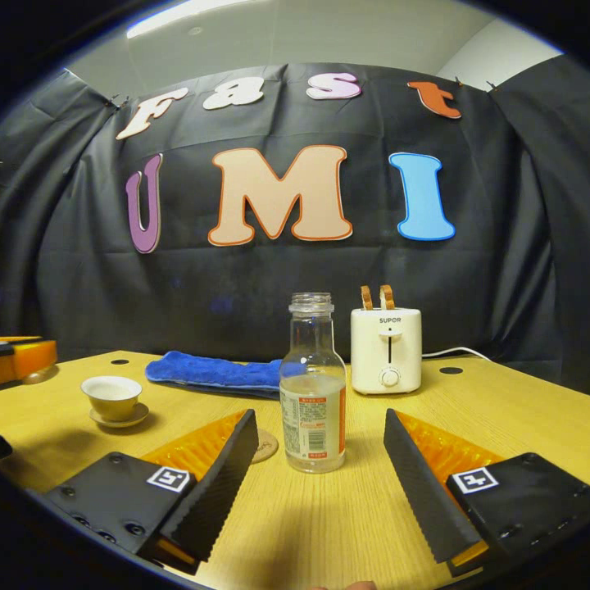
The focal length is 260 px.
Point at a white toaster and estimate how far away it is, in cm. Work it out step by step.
Location: (385, 329)
Endpoints: (351, 350), (421, 350)
Size in pixels = 421 − 351 = 70 px
Physical size ≈ 12.5 cm
Distance = focal length × physical size ÷ size in pixels = 260 × 12.5 ÷ 70 = 46.4 cm
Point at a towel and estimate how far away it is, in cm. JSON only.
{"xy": [214, 375], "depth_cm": 44.1}
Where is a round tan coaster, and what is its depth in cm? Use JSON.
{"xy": [269, 443], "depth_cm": 27.3}
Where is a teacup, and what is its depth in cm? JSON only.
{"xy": [112, 392], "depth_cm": 25.0}
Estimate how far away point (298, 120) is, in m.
0.64
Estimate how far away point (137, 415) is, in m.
0.26
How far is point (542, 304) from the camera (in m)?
0.61
